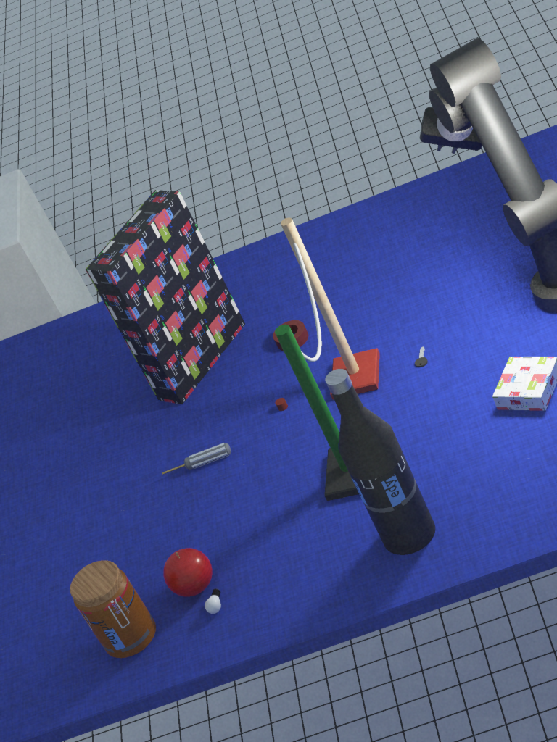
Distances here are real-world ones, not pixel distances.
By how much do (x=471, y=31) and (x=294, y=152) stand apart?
2.096 feet

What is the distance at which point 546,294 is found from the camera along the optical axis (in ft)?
8.193

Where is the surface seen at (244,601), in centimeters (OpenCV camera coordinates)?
(-4.8, 32.0, 229.7)

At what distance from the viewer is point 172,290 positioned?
263.0cm

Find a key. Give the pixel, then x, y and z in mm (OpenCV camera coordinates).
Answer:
(421, 359), at (220, -17, 2541)

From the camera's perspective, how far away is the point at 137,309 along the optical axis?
2571 mm

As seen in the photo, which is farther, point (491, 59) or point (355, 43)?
point (355, 43)

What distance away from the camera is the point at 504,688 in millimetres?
2939

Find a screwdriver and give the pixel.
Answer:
(204, 457)

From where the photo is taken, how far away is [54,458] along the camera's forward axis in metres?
2.701

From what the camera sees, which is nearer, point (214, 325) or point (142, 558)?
point (142, 558)

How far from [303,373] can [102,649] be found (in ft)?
1.585

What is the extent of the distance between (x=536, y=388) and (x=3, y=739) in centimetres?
89.2

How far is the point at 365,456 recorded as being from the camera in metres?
2.136

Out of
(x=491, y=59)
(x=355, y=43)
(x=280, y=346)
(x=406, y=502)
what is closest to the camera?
(x=406, y=502)

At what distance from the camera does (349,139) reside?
4.516 meters

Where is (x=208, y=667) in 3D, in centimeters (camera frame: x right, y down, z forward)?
(-9.4, 40.0, 222.7)

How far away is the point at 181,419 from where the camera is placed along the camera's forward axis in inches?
104.53

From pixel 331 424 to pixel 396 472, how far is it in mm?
201
